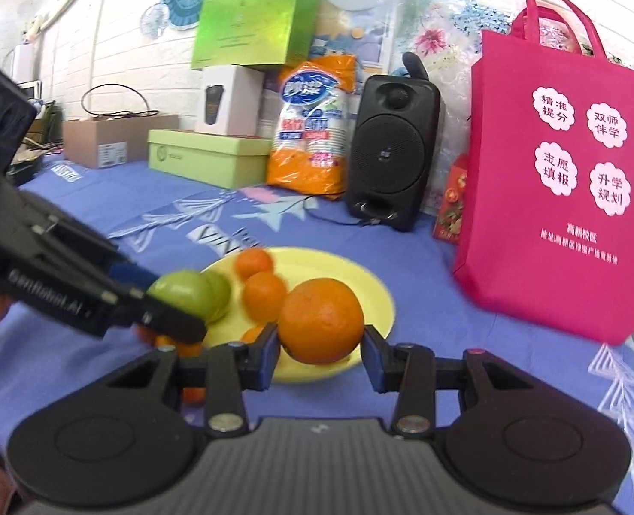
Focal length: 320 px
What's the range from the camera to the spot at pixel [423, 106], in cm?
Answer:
40.4
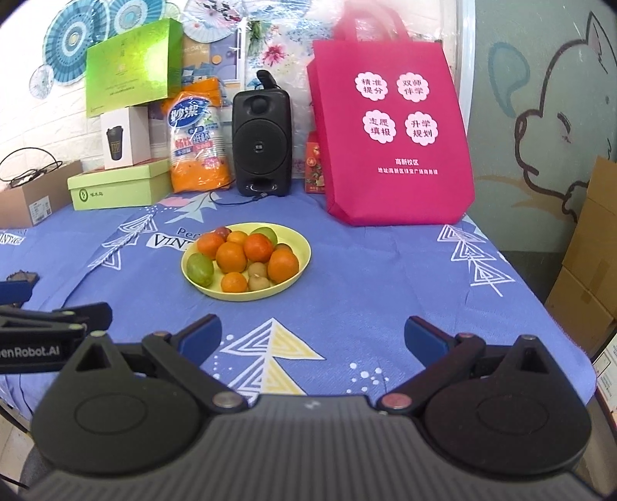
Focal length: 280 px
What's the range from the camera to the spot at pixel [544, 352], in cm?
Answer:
6.3
